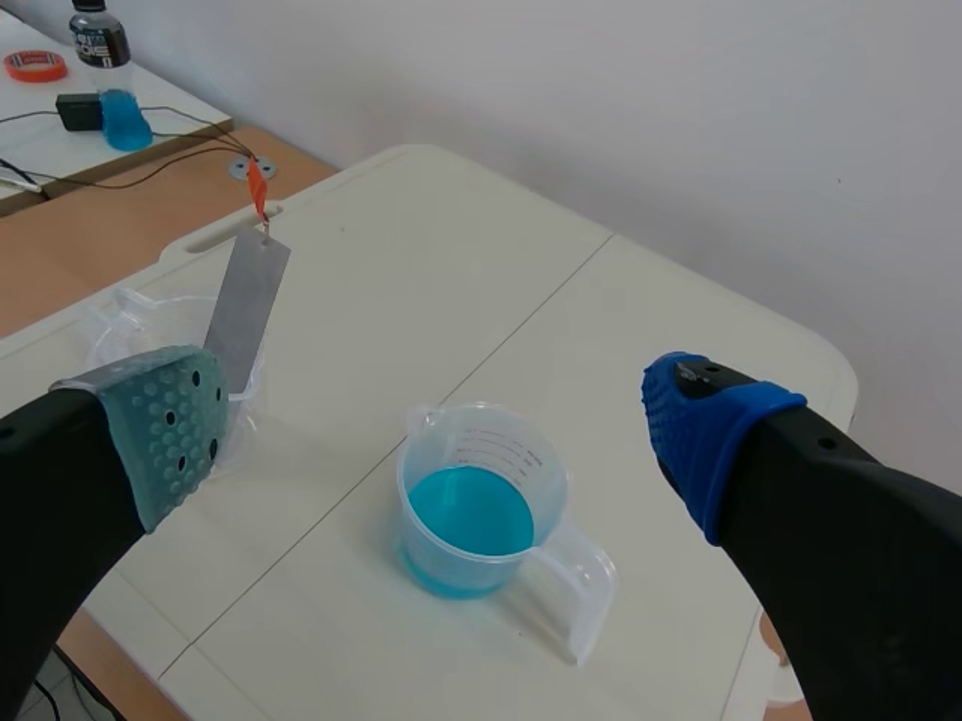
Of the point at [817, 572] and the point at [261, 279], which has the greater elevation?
the point at [817, 572]
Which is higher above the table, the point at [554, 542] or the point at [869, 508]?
the point at [869, 508]
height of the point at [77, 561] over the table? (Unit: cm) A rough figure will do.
25 cm
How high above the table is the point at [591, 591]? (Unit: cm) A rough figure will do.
6 cm
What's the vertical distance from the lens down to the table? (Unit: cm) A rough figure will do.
35 cm
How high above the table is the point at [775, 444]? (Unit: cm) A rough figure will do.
28 cm
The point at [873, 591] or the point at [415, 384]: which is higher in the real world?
the point at [873, 591]
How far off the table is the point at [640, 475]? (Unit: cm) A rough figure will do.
0 cm
